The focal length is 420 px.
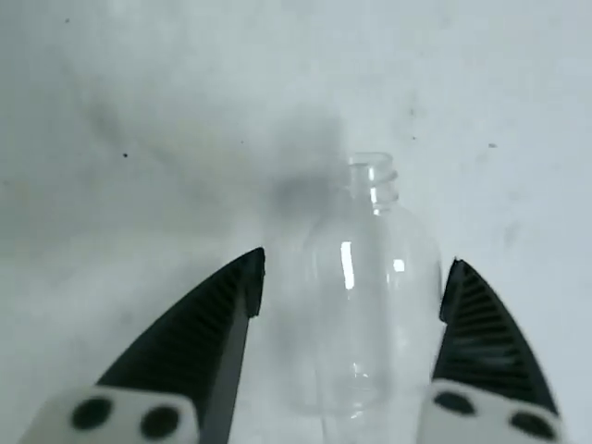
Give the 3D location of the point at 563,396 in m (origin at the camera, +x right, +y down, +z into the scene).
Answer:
(0.118, 0.080, 0.190)

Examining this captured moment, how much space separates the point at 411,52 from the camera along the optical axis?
14.2 centimetres

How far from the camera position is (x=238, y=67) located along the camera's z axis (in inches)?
5.36

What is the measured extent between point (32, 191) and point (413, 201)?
13.3 cm

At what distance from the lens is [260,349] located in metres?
0.167

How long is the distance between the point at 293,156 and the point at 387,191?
0.123ft

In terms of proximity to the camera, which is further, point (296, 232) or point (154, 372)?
point (296, 232)

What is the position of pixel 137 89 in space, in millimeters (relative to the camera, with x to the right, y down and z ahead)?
(-54, -43, 135)

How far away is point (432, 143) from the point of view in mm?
153

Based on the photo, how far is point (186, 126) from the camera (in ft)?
0.460

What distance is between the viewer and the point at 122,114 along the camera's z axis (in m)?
0.137

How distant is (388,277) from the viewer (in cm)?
16.5

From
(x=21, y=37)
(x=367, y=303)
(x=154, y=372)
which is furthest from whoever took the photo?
(x=367, y=303)

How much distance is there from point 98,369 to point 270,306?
0.226 feet

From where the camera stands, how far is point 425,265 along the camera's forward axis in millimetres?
166

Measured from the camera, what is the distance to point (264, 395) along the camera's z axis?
0.173 m

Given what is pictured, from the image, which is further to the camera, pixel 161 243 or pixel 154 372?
pixel 161 243

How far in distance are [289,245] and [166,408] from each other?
0.088 m

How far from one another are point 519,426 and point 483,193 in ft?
0.340

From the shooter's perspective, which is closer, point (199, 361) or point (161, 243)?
point (199, 361)

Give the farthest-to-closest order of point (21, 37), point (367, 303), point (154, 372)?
point (367, 303) → point (21, 37) → point (154, 372)

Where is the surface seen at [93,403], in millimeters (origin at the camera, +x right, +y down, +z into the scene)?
(-38, 32, 75)

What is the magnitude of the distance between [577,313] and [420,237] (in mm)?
80
